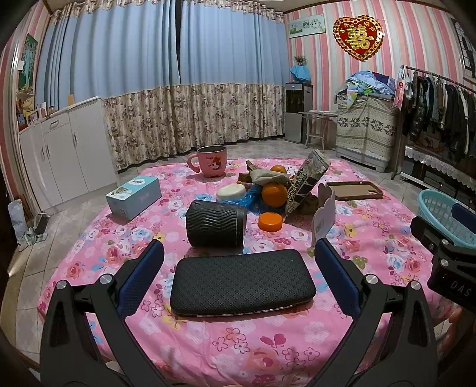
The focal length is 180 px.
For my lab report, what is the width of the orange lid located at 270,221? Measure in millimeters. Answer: 40 millimeters
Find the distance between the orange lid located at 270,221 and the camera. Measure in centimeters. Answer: 28.3 centimeters
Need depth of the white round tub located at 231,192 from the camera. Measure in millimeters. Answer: 355 millimeters
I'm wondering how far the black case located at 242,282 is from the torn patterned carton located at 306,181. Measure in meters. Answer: 0.177 meters
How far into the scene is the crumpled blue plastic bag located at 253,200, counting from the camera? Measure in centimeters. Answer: 33.7 centimeters
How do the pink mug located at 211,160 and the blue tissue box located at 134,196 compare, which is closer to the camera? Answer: the blue tissue box
